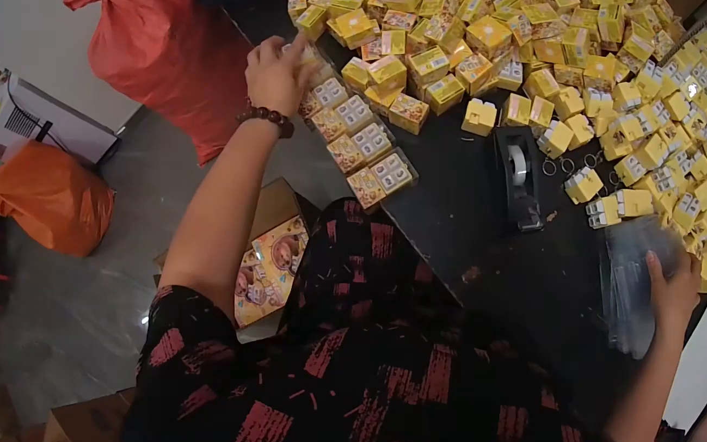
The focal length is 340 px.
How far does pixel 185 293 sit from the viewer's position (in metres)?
0.294

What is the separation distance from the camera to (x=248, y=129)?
388 mm

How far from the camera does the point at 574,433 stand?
0.200 meters

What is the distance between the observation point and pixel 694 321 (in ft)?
1.139

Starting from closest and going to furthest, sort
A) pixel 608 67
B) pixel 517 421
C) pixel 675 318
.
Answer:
pixel 517 421, pixel 675 318, pixel 608 67

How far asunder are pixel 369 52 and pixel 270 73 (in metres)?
0.164

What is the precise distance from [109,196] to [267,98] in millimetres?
1408

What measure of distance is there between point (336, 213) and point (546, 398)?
427mm

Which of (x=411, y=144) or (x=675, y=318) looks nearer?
(x=675, y=318)

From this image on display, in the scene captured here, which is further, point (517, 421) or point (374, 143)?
point (374, 143)

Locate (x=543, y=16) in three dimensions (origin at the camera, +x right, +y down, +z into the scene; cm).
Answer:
(26.7, -30.0, 36.0)

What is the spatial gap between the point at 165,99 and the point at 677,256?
1.236 meters

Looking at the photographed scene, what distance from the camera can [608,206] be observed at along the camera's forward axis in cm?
39.6

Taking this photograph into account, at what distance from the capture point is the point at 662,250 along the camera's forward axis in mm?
333

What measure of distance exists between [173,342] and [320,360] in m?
0.129

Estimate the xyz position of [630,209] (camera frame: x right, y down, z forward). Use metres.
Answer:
(0.426, -0.017, 0.389)

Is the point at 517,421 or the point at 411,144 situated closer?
the point at 517,421

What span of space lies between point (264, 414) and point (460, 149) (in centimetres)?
43.9

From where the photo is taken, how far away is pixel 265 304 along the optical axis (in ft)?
3.212

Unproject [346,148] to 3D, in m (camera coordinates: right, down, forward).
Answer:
(-0.011, -0.099, 0.455)

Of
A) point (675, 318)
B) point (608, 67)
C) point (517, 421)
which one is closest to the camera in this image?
point (517, 421)

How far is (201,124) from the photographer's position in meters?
1.047

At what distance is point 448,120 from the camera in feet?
1.625
